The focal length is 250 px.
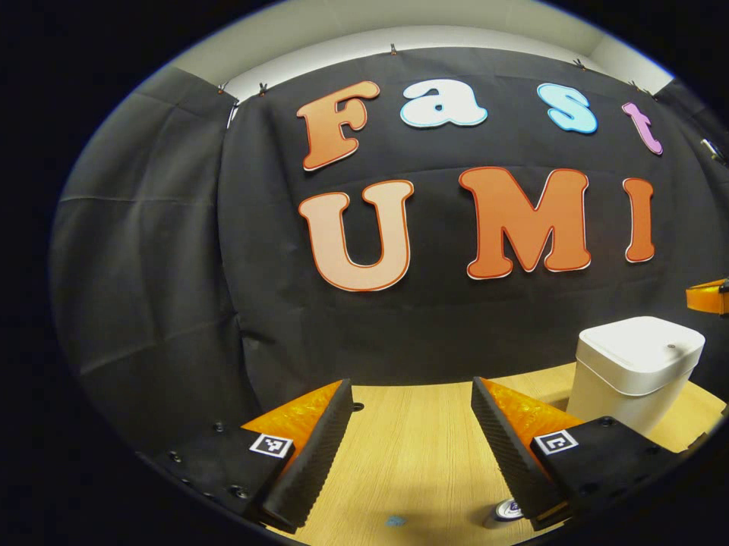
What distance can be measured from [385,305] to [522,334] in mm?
397

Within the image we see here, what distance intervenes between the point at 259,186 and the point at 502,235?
771 millimetres

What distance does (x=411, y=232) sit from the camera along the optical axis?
1.965 ft

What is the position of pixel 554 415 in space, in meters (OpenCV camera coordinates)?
(0.087, 0.080, 0.070)

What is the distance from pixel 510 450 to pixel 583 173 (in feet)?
2.47

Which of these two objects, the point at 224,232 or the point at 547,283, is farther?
the point at 224,232

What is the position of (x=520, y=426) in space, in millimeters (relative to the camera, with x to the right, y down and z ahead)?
(66, 80, 71)

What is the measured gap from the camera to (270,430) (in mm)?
85

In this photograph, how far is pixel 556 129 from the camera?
41.0cm

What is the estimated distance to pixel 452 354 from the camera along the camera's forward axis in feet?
2.00

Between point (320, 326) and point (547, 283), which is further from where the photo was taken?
point (320, 326)

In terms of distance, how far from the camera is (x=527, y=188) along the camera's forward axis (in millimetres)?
476

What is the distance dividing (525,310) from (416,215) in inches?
16.11

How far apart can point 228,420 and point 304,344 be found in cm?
42.6

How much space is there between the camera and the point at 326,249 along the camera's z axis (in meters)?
0.67

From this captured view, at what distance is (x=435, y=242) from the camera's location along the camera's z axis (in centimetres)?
58.8

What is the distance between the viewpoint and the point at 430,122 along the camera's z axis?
530 mm

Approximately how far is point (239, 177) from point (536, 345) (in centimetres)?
114.6

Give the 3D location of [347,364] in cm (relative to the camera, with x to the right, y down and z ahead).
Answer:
(-6.2, 32.1, 70.9)

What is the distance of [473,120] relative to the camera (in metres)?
0.49
